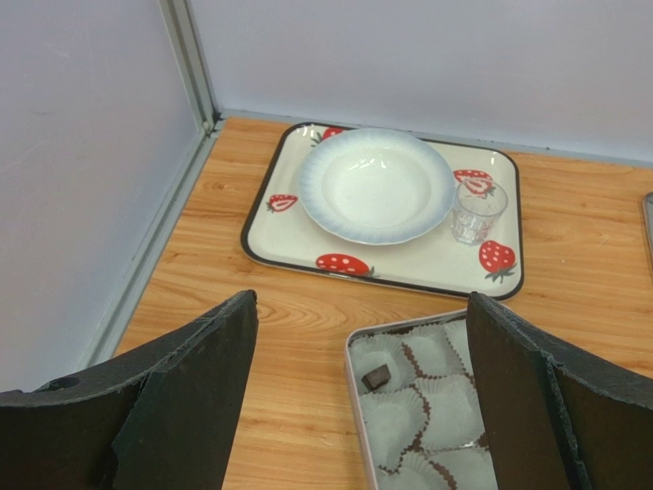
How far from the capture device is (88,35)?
48.5cm

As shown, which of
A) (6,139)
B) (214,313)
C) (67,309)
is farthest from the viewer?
(67,309)

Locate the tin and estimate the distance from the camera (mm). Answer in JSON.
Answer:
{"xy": [351, 352], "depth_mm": 462}

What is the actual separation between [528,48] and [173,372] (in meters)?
0.643

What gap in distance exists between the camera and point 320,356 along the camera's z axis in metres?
0.488

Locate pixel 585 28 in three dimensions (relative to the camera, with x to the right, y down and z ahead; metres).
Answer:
(0.334, -0.279, 0.540)

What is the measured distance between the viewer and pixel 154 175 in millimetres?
643

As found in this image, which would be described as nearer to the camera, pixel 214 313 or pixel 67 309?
pixel 214 313

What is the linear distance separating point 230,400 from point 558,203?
2.017ft

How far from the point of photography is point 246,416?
0.453 metres

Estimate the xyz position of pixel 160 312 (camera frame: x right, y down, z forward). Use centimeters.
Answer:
(-19.1, 7.8, 52.7)

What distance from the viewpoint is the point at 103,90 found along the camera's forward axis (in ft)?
1.700

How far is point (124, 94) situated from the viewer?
55.4 cm

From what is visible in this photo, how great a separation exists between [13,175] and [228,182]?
10.59 inches

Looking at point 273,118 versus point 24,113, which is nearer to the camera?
point 24,113

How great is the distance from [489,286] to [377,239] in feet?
0.489

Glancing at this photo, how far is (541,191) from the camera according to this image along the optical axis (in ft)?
2.048

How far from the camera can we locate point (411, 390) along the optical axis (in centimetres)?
43.2
